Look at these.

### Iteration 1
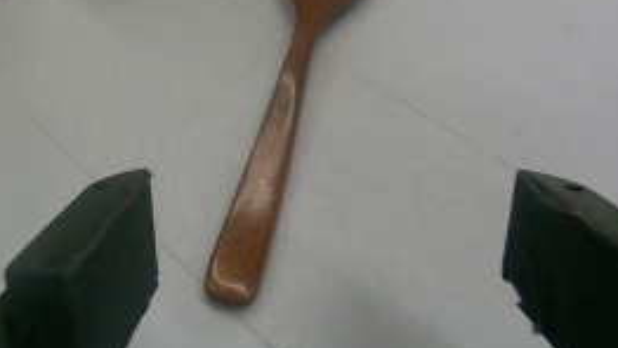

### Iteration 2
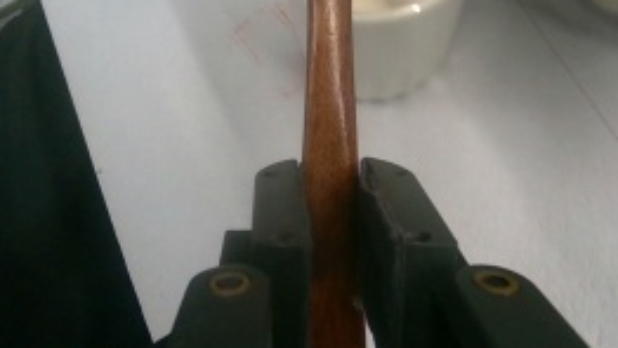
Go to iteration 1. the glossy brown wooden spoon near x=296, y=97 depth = 179 mm
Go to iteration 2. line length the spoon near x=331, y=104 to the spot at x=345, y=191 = 17 mm
